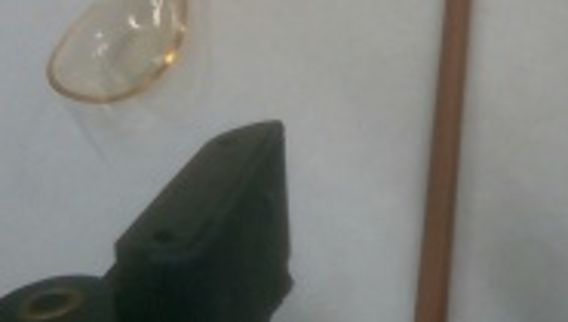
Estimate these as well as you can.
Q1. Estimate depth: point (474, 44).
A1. ~6.2 inches.

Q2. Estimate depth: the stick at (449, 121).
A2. ~6.1 inches.

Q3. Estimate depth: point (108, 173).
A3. ~7.0 inches.

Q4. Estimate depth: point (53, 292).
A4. ~2.9 inches.

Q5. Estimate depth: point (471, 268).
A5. ~5.8 inches.

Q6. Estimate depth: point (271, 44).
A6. ~6.8 inches.

